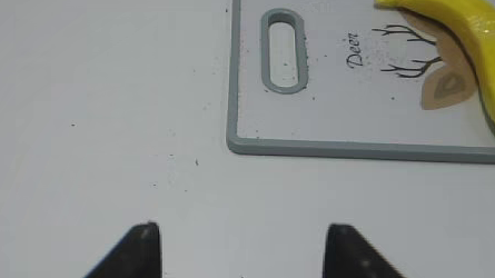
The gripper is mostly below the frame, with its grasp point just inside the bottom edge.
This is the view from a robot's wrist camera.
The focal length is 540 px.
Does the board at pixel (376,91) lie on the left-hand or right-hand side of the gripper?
right
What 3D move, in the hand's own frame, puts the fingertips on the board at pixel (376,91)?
11.8 centimetres right, 6.7 centimetres down, 34.1 centimetres forward
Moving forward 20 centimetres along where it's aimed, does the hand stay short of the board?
yep
